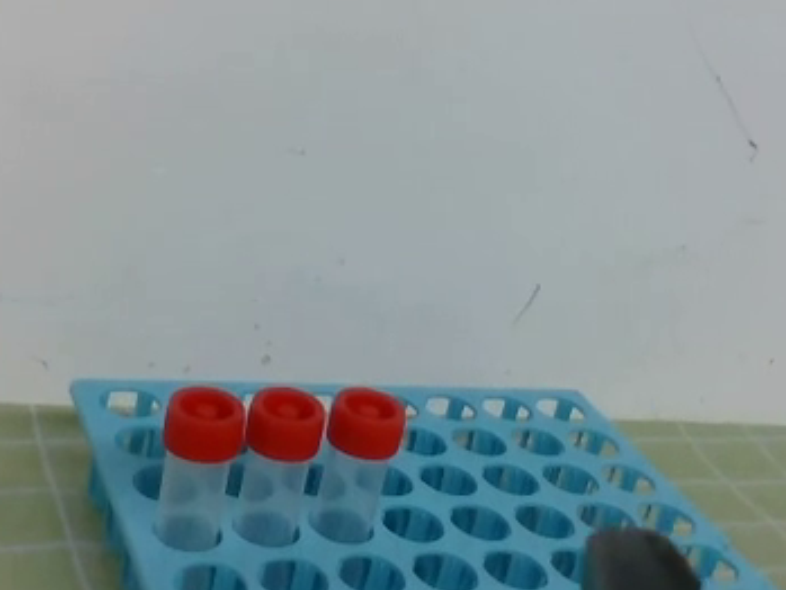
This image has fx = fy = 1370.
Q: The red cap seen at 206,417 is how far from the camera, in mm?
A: roughly 522 millimetres
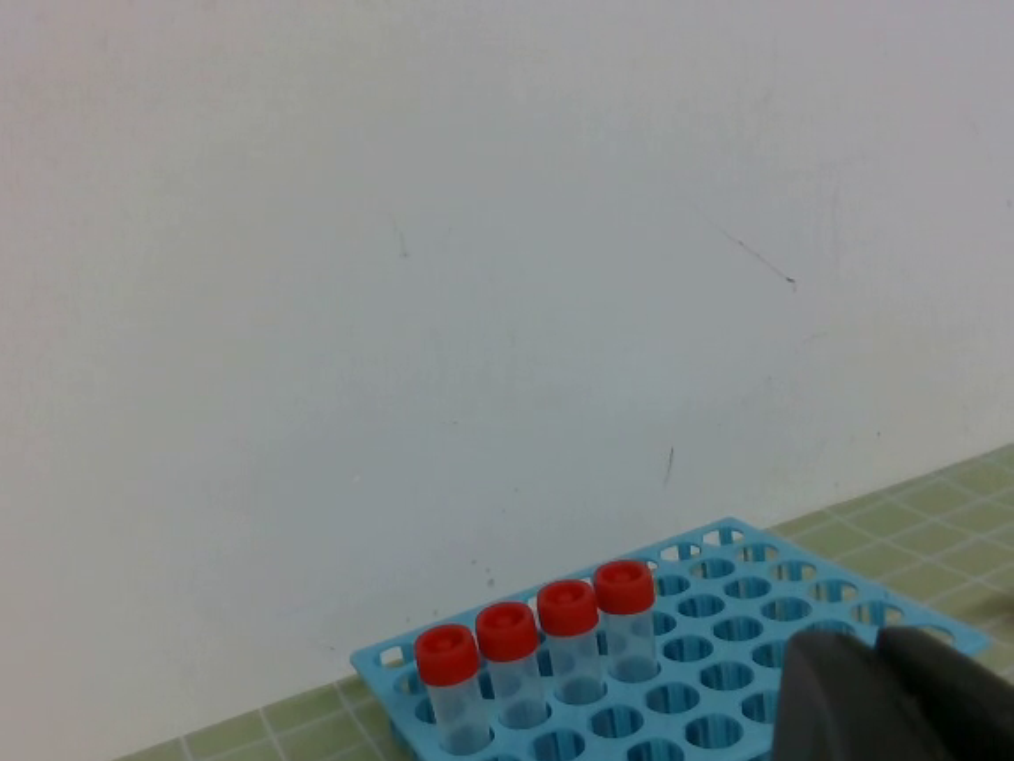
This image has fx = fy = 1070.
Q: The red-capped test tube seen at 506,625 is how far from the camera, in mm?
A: roughly 541 millimetres
